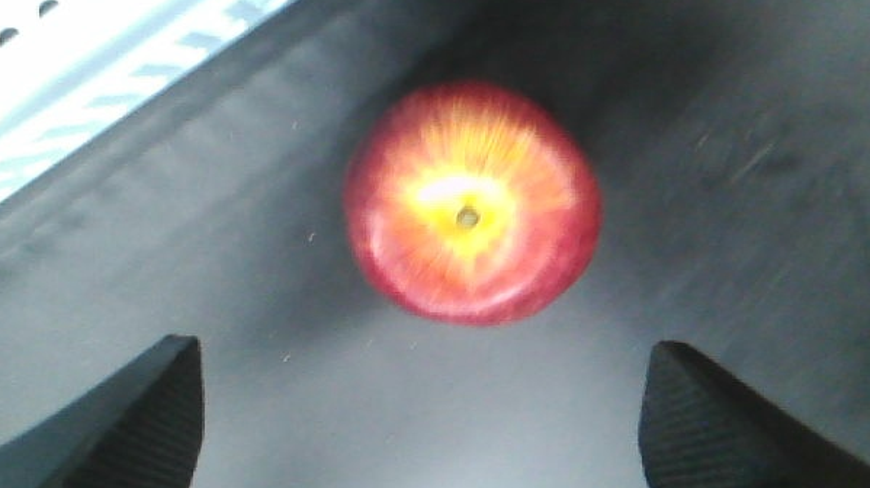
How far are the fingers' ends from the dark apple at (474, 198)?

I'd put it at 93 millimetres.

